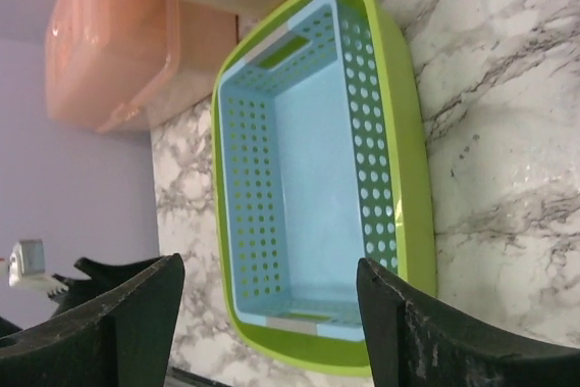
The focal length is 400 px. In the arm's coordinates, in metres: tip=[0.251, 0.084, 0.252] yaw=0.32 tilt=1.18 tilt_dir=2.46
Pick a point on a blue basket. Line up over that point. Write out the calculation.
Blue basket: at (304, 146)
Going straight down, the gripper lands at: (535, 237)
Gap right in the image ≈ -0.257 m
Gap up in the image ≈ 0.107 m
Image right, in the arm's axes = (cos(yaw), sin(yaw)) = (cos(0.32), sin(0.32)) = (0.949, 0.315)
Image up, in the arm's axes = (-sin(yaw), cos(yaw)) = (-0.315, 0.949)
Move = gap right × image right + gap up × image up = -0.257 × (0.949, 0.315) + 0.107 × (-0.315, 0.949) = (-0.278, 0.021) m
New position = tip + move = (0.251, 0.084) + (-0.278, 0.021) = (-0.027, 0.105) m
Length of the move = √((-0.278)² + 0.021²) = 0.279 m
Lined up already (within 0.02 m)? 0.279 ≥ 0.02, so no
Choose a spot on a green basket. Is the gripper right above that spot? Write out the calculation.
Green basket: at (317, 353)
Going straight down, the gripper lands at: (535, 237)
Gap right in the image ≈ -0.164 m
Gap up in the image ≈ -0.111 m
Image right, in the arm's axes = (cos(yaw), sin(yaw)) = (cos(0.32), sin(0.32)) = (0.949, 0.315)
Image up, in the arm's axes = (-sin(yaw), cos(yaw)) = (-0.315, 0.949)
Move = gap right × image right + gap up × image up = -0.164 × (0.949, 0.315) + (-0.111) × (-0.315, 0.949) = (-0.121, -0.157) m
New position = tip + move = (0.251, 0.084) + (-0.121, -0.157) = (0.130, -0.073) m
Length of the move = √((-0.121)² + (-0.157)²) = 0.198 m
Lined up (within 0.02 m)? 0.198 ≥ 0.02, so no
